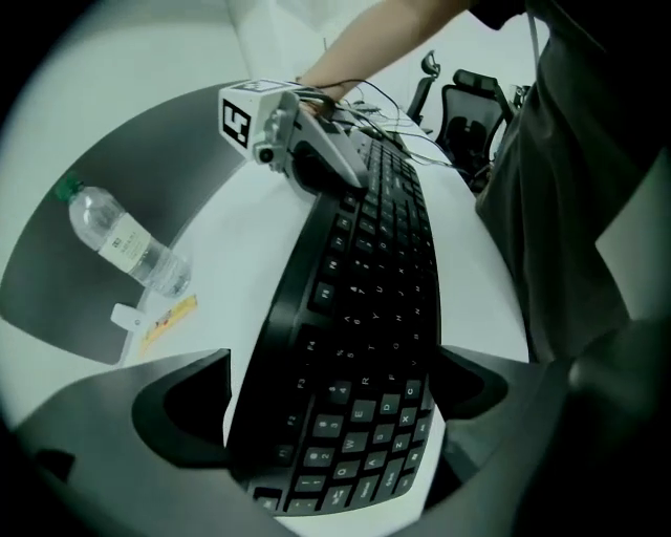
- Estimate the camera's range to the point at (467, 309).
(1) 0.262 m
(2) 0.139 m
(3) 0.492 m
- 2
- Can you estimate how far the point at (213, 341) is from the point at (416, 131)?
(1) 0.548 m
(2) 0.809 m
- 2
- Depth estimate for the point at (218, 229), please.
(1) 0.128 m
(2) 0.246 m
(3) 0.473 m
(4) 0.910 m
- 2
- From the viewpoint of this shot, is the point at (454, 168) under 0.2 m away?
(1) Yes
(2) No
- 2
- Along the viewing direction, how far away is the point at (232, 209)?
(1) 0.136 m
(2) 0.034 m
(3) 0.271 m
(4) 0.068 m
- 3
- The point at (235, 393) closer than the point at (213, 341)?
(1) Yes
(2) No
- 1
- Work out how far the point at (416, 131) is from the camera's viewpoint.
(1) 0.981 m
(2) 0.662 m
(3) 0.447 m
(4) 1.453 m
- 3
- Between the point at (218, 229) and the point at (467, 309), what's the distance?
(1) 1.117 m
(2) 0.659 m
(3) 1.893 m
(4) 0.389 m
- 4
